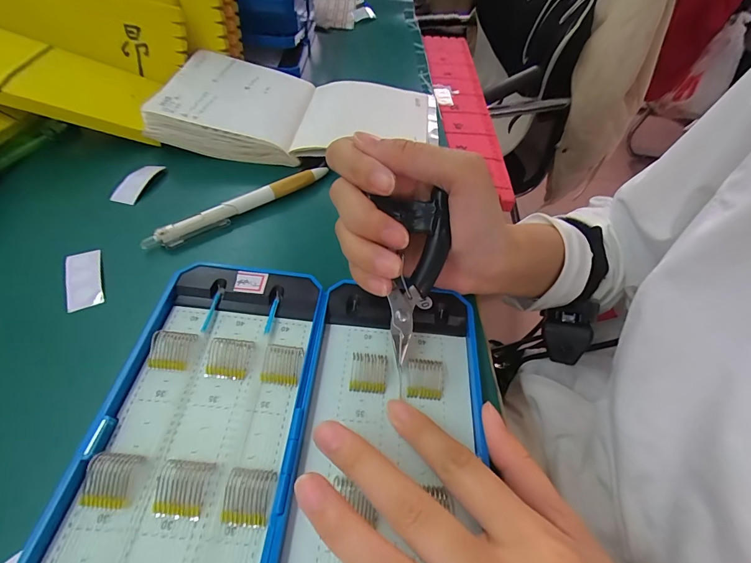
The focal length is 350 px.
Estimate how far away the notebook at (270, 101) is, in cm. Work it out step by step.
Edges: (160, 89), (435, 143)
Physical size parallel to the image plane ≈ 26.1 cm
Size in pixels = √((435 - 160)² + (143 - 89)²) = 280 px
Depth = focal length × physical size / size in pixels = 350 × 26.1 / 280 = 32.6 cm
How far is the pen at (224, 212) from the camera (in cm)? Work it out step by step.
Edges: (141, 247), (328, 172)
Physical size parallel to the image plane ≈ 14.9 cm
Size in pixels = √((328 - 141)² + (247 - 172)²) = 201 px
Depth = focal length × physical size / size in pixels = 350 × 14.9 / 201 = 25.9 cm
